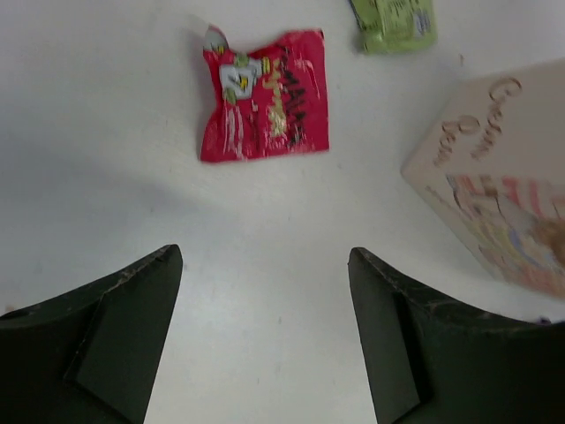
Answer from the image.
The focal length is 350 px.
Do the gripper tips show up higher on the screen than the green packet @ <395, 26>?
No
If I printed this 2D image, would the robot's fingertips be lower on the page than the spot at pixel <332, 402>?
No
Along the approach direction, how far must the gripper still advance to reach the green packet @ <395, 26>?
196 mm
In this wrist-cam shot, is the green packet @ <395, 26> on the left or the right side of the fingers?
Right
